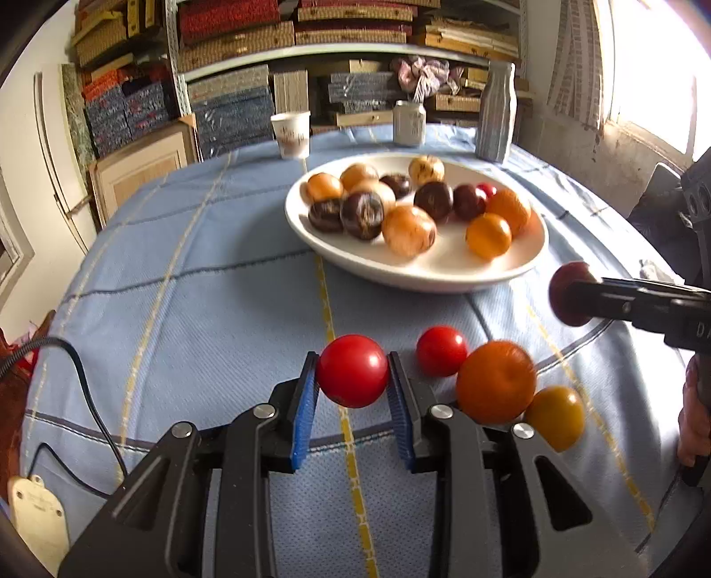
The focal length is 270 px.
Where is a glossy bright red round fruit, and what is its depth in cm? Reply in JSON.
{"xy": [353, 376], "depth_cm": 10.2}
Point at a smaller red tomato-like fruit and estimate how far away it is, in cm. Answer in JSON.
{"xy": [441, 351], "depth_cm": 14.2}
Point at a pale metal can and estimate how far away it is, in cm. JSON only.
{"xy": [409, 122], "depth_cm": 43.5}
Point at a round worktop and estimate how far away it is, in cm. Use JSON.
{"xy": [200, 276], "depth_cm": 22.8}
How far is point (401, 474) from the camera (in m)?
0.12
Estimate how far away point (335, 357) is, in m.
0.11
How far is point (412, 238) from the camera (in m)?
0.20
